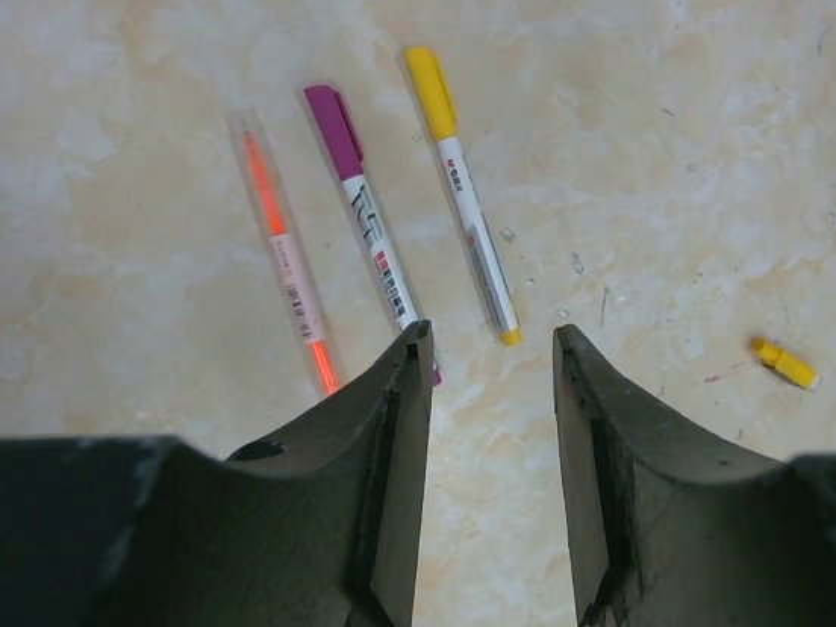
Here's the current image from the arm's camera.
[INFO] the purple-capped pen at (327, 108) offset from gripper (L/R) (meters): 0.07 left
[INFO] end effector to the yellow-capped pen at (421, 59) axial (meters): 0.16
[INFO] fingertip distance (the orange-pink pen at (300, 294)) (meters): 0.14
